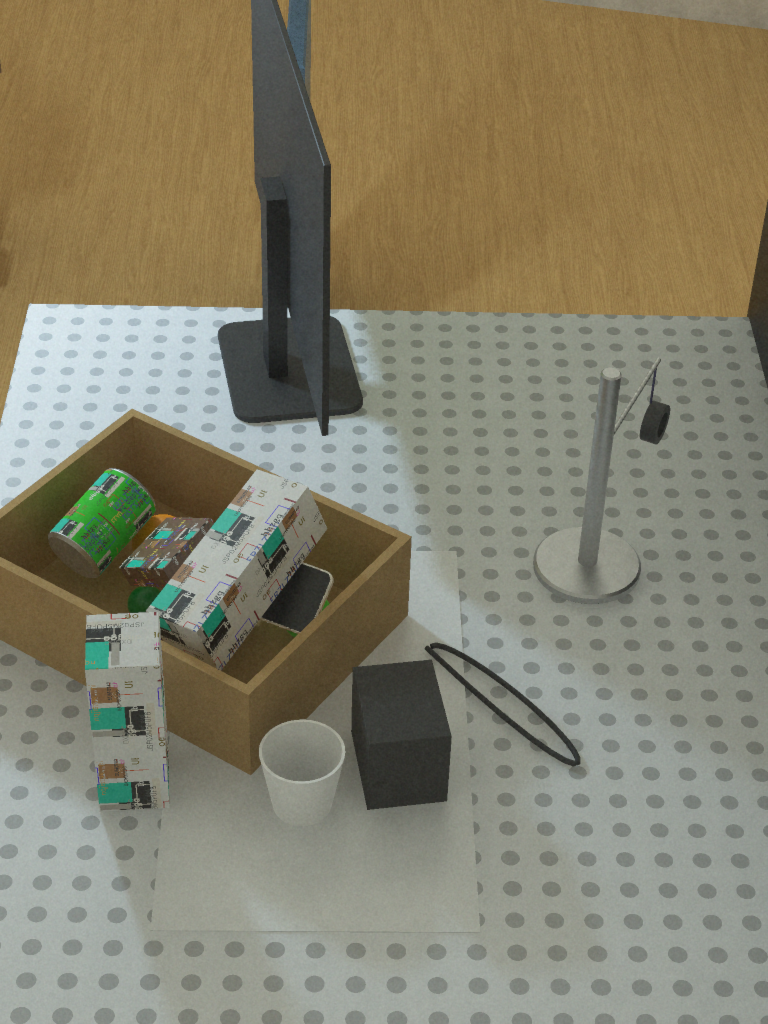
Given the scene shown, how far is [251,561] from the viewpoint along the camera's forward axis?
202.0 centimetres

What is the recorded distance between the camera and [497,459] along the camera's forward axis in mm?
2438

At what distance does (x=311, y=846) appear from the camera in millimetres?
1949

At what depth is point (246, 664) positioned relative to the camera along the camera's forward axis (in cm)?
214.1

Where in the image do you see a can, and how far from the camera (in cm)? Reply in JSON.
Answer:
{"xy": [102, 523], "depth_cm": 215.2}

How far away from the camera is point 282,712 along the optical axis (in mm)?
2026

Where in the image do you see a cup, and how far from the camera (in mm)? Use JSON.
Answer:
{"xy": [302, 762], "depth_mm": 1998}

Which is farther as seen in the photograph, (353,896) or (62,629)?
(62,629)

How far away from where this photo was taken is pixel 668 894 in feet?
6.285

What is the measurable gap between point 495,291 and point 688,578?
1.759 m

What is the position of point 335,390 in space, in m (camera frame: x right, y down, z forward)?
(-0.064, -0.159, 2.523)

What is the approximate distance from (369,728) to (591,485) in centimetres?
43.2

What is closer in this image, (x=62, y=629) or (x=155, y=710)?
(x=155, y=710)

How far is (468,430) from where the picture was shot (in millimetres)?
2482

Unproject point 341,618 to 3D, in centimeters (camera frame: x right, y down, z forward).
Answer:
(-4.5, 11.4, 206.1)

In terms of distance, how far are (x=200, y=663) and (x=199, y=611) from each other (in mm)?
56

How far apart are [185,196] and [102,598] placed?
213.6 centimetres

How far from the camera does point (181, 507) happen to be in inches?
91.76
